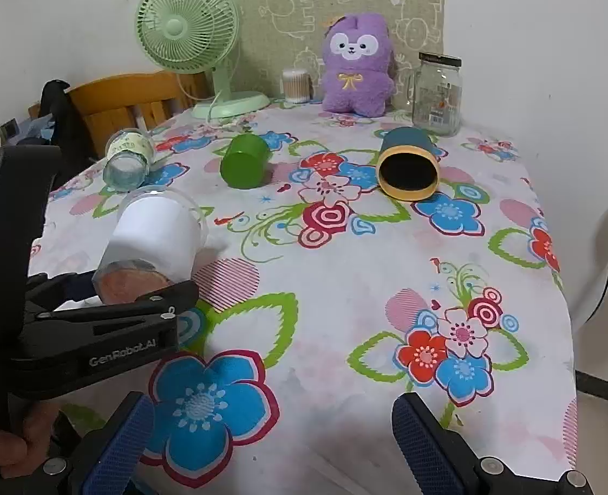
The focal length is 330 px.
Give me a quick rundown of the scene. A table with a floral cloth has several containers on it, some lying on their sides, plus a fan, a plush toy and a glass jar toward the back. A black gripper marked GenRobot.AI is at the left, near a clear container with a white wrap. Two more dark gripper fingers reach in from the bottom edge.
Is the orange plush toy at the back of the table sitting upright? The plush toy is upright, but it's purple, not orange.
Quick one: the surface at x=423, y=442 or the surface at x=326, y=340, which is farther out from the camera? the surface at x=326, y=340
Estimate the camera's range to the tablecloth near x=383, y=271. 10.0 in
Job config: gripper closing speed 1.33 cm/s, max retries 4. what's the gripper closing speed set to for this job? Gripper closing speed is set to 1.33 cm/s.
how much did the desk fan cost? Can't tell what the fan cost from a photo.
